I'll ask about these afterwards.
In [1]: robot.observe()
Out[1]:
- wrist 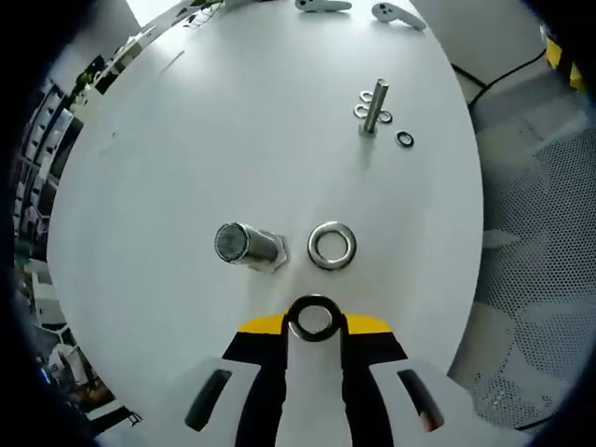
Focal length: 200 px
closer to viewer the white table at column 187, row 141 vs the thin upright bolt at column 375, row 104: the thin upright bolt
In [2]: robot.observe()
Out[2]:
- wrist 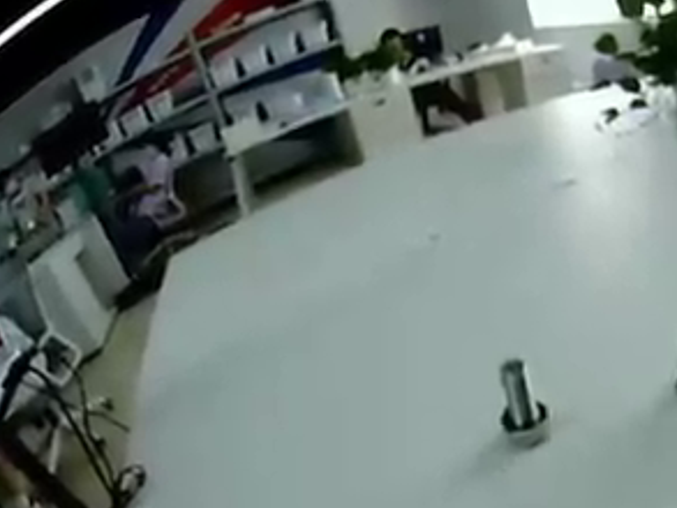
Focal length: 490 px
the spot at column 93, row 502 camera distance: 182.2 centimeters
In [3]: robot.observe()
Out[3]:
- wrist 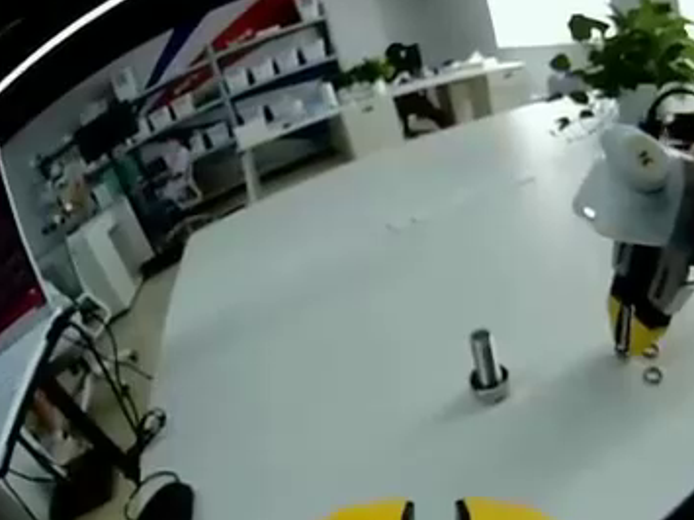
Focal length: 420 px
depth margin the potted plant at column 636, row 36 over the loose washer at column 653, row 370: 41.2 centimeters
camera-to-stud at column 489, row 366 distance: 32.6 centimeters
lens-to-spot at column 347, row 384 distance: 42.8 centimeters
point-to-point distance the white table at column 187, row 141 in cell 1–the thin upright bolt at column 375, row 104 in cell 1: 20.2 centimeters
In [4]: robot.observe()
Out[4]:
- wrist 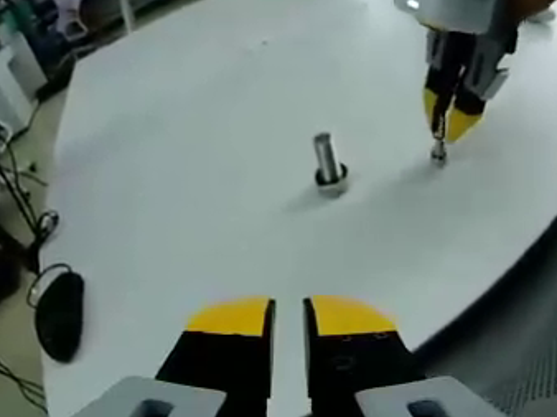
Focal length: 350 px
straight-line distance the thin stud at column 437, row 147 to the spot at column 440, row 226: 9.3 centimeters
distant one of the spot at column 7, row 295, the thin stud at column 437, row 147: the spot at column 7, row 295
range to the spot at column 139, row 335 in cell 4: 32.1 centimeters
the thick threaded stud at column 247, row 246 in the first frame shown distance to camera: 8.2 centimeters
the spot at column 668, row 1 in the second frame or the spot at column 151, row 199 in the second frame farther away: the spot at column 151, row 199 in the second frame
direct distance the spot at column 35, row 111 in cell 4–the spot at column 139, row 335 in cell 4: 388.1 centimeters
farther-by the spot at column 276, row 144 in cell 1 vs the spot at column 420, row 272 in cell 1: 2.6 centimeters
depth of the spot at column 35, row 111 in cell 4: 305.3 centimeters
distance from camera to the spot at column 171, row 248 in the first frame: 15.9 centimeters
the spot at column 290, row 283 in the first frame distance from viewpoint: 14.9 centimeters
